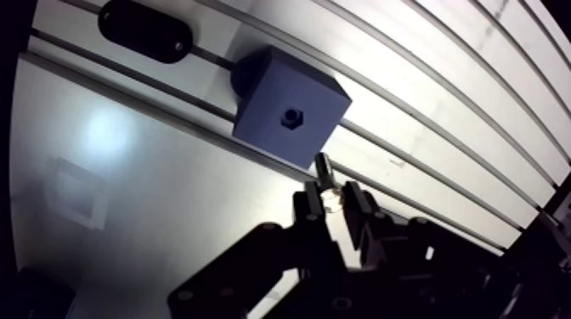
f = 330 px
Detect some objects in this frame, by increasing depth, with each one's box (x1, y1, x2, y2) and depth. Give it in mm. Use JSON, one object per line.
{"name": "blue block", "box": [231, 47, 352, 168], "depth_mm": 270}
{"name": "black oval plate", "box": [98, 0, 193, 64], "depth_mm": 272}

